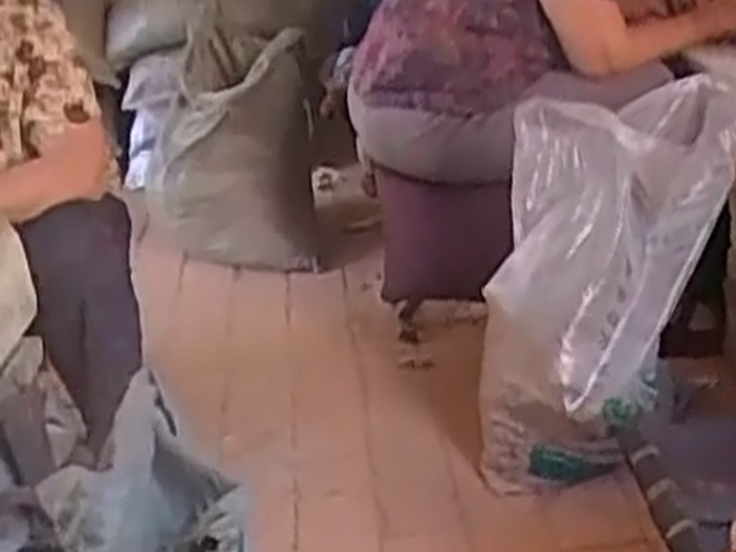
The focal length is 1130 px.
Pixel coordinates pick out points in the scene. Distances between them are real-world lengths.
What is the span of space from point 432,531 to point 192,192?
3.583ft

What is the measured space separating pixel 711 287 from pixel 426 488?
0.553m

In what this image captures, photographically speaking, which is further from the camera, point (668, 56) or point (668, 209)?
point (668, 56)

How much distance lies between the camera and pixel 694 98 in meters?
1.593

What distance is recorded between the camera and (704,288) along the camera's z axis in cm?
176.2

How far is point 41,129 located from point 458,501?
2.549 feet

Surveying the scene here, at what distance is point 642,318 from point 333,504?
50.9 cm

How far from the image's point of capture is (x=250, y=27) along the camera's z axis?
277.1 cm

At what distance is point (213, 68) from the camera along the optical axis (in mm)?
2704

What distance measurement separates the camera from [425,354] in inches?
79.38

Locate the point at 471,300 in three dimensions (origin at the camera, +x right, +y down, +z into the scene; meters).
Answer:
(0.193, 0.045, 2.114)

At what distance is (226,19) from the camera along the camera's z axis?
2.667 metres

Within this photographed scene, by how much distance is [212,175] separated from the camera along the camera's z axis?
2.433 m

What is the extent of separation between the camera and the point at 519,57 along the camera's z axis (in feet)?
6.148

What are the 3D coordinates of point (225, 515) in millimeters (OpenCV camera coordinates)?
(-100, 169, 803)

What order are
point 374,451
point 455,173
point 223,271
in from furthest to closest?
point 223,271, point 455,173, point 374,451

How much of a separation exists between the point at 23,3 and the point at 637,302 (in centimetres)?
93.4

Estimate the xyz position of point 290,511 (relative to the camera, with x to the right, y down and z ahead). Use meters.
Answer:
(-0.106, 0.324, 1.565)

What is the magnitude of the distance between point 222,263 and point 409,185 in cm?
70.4

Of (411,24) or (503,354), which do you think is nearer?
(503,354)

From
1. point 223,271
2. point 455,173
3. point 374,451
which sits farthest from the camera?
point 223,271

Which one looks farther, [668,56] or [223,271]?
[223,271]

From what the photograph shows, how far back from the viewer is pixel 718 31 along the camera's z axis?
77.22 inches
